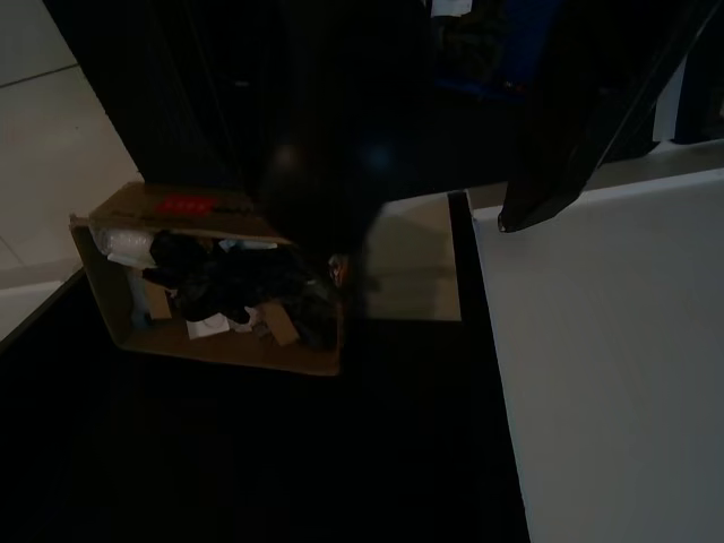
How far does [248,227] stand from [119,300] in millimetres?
305

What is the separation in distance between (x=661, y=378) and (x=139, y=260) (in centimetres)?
72.6

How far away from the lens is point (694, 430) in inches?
14.32

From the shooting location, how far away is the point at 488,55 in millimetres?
620

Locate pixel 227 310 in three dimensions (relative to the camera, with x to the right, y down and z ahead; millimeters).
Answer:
(-224, 53, 748)

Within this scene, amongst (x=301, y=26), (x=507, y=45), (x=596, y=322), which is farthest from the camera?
(x=507, y=45)

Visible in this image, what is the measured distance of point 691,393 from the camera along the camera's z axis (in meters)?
0.39

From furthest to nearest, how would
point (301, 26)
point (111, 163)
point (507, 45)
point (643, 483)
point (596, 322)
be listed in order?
point (111, 163) → point (507, 45) → point (596, 322) → point (643, 483) → point (301, 26)

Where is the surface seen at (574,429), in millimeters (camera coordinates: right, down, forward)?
(187, 132, 387)

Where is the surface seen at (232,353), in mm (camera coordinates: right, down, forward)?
(-238, 137, 819)

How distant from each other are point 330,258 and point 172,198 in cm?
29.5

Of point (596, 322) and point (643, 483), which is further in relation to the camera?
point (596, 322)

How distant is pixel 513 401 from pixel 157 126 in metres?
0.69

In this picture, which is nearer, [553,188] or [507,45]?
[553,188]

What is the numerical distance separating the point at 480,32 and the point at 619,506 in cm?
58.4

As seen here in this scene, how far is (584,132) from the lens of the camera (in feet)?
0.24

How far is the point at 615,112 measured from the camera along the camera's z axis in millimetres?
70

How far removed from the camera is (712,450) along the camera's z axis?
1.141 feet

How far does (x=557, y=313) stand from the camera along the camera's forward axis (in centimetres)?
50.0

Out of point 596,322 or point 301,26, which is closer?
point 301,26

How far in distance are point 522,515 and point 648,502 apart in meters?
0.09

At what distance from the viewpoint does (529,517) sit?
1.098 feet

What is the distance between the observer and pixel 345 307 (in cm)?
79.4
